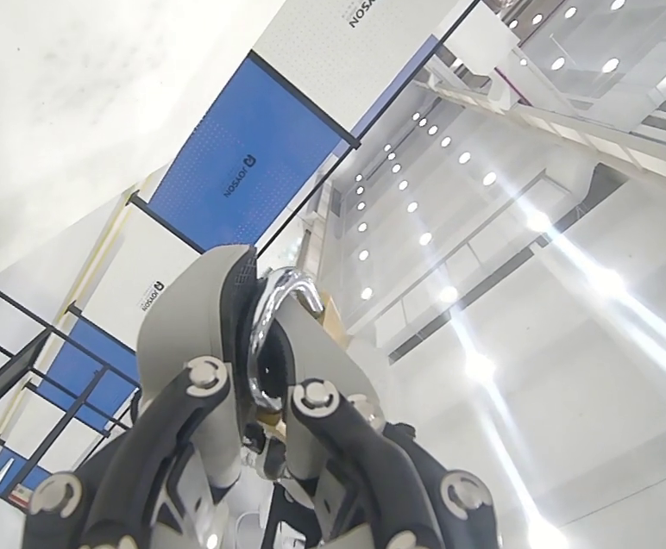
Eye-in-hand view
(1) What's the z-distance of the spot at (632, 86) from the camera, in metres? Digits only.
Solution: 8.193
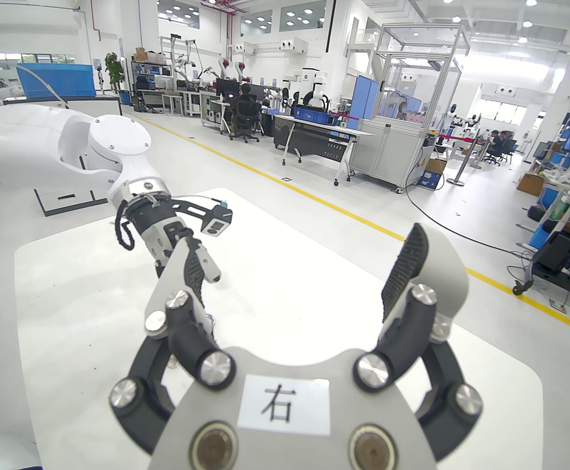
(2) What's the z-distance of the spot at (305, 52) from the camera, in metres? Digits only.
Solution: 6.357
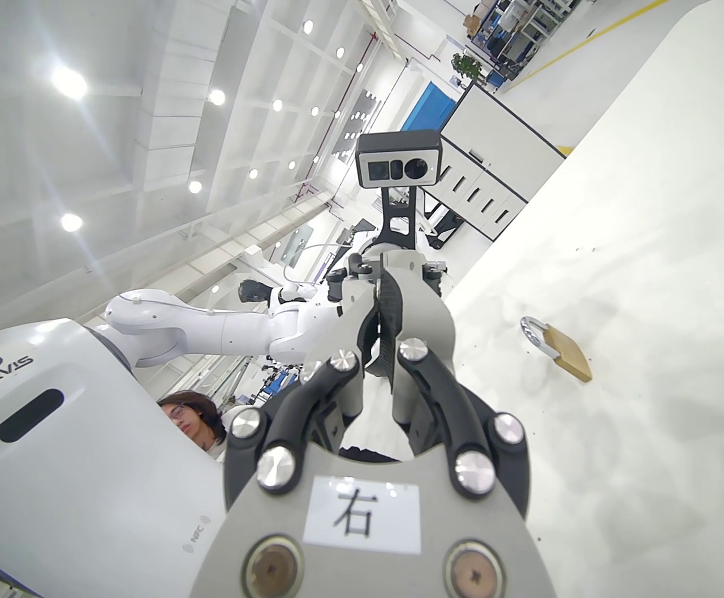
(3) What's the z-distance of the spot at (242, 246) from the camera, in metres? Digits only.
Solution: 5.585
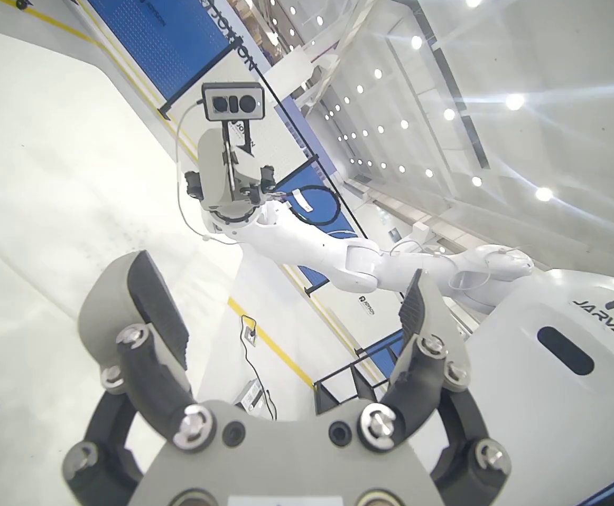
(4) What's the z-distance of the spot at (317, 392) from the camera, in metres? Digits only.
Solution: 2.248
